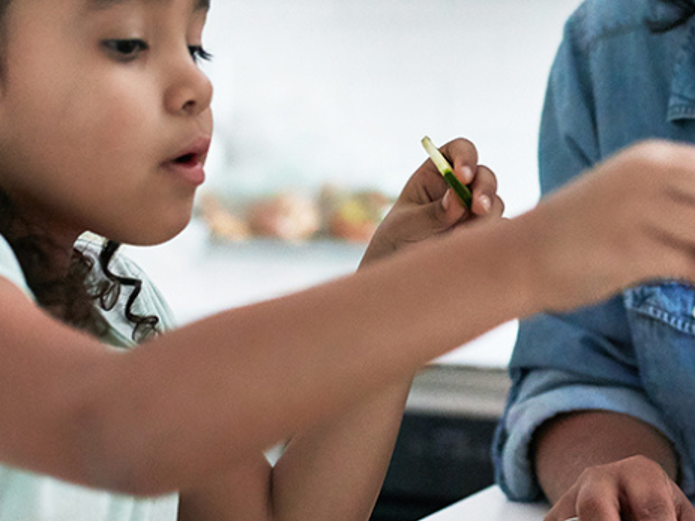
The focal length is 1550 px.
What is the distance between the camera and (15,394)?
0.84 meters

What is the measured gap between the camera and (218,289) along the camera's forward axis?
2904 millimetres

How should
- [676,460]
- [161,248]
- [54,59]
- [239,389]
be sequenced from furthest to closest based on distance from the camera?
[161,248] > [676,460] > [54,59] > [239,389]

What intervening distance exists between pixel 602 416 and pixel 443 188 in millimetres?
273

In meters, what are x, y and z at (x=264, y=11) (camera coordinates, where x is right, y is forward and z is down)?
(-0.18, 3.36, -0.54)

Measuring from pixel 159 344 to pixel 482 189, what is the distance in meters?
0.41

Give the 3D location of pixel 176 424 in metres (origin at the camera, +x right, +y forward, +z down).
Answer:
(-0.08, 0.78, 0.08)

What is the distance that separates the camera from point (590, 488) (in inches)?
42.0

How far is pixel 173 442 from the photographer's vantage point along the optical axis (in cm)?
78

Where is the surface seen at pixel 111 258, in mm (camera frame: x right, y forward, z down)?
(-187, 1294, -2)

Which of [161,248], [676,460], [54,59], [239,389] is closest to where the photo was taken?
[239,389]

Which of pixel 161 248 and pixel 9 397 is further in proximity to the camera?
pixel 161 248

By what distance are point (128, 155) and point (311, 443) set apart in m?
0.27

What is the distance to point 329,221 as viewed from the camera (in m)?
3.14

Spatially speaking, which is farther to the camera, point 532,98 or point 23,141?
point 532,98

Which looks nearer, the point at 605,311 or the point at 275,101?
the point at 605,311

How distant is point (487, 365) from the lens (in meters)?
2.47

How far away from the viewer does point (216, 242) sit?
3.22 m

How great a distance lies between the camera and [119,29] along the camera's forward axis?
1.04 m

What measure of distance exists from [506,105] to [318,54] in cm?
44

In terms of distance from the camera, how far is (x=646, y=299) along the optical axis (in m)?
1.38

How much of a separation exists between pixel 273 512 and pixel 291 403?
388mm

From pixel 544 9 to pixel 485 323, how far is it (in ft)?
7.91
